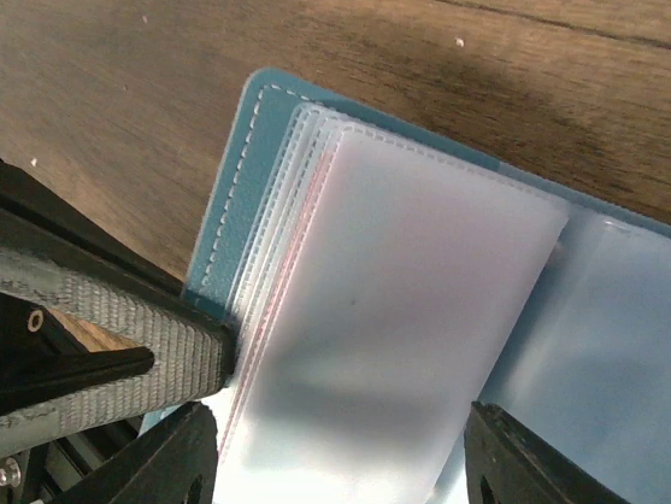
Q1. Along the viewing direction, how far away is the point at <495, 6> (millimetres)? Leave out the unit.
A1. 119

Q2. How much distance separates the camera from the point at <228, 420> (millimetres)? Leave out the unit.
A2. 106

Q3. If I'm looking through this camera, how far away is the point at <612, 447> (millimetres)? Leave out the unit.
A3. 107

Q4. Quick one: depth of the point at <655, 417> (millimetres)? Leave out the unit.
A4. 103

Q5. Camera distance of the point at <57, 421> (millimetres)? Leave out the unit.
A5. 99

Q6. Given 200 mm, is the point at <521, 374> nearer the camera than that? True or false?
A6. true

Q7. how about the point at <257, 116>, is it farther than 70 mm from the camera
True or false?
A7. true

